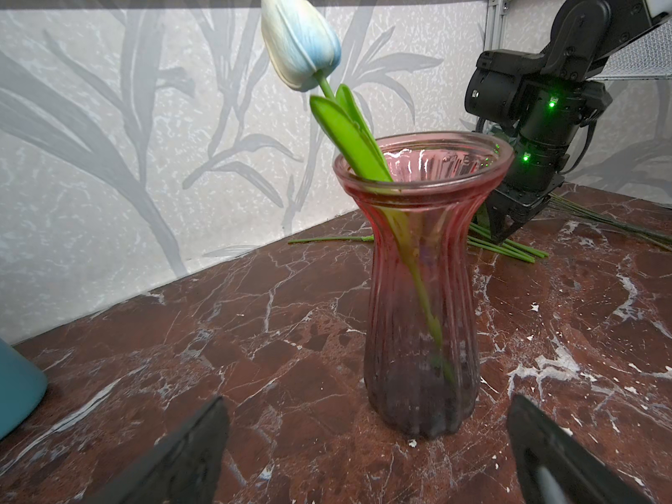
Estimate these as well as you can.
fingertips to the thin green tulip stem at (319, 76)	148 millimetres
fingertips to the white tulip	30 millimetres to the left; 110 millimetres up; 99 millimetres forward
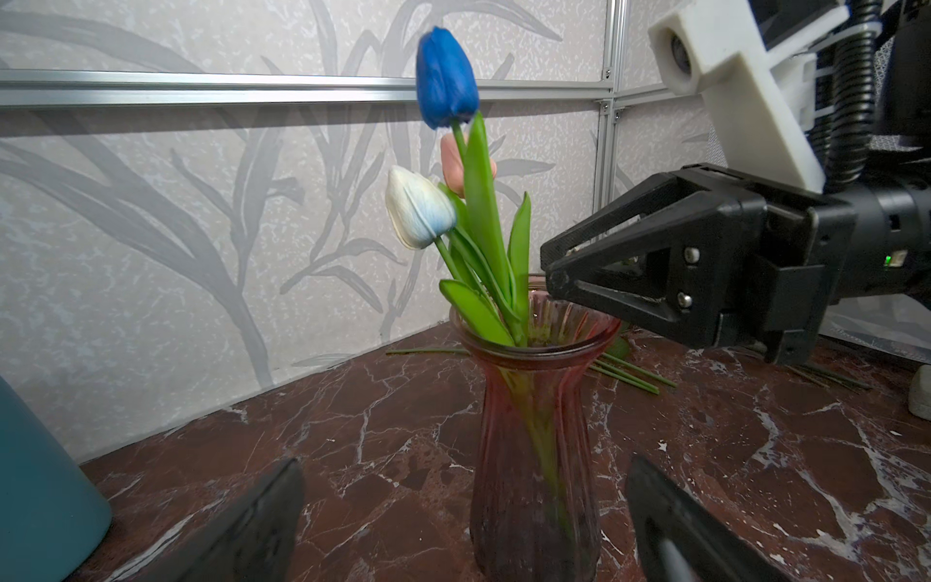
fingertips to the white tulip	122 millimetres
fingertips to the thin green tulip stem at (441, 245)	13 millimetres to the left; 24 millimetres up; 118 millimetres forward
